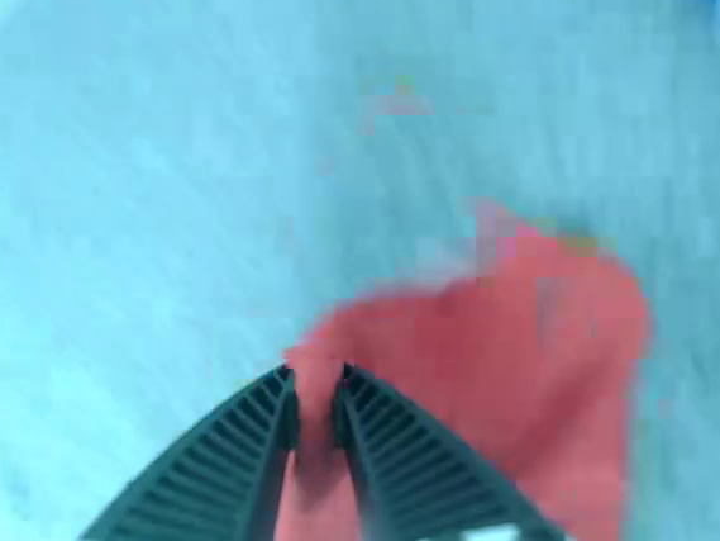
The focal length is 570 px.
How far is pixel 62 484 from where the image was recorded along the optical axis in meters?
0.295

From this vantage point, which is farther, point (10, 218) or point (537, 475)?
point (10, 218)

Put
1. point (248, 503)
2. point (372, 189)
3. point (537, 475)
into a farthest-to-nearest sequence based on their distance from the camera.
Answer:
point (372, 189) > point (537, 475) > point (248, 503)

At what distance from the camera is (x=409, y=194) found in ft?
0.914

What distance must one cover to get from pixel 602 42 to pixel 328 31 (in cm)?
12.9

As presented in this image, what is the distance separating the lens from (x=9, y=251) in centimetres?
30.8

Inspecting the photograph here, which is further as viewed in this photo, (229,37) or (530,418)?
(229,37)

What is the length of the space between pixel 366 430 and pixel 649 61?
0.780ft

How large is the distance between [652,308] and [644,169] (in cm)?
6.4

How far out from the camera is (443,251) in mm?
275

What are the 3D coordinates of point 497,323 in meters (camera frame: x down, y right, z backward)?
(0.024, 0.062, -0.258)

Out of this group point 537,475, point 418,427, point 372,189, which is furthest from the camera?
point 372,189

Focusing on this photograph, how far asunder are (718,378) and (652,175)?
95 millimetres

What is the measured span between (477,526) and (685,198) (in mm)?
232

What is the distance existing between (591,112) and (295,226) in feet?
0.490

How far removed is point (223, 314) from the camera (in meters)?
0.289

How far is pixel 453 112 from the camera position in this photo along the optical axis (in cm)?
27.7

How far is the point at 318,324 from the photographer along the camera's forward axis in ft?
0.920

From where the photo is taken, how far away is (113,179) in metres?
0.301

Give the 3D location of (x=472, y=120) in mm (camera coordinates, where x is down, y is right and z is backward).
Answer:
(-71, 54, -275)

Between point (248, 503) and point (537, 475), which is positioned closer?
point (248, 503)

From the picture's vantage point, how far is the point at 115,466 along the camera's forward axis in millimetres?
292

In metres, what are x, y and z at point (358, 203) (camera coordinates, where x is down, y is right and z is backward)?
(-0.033, -0.001, -0.282)
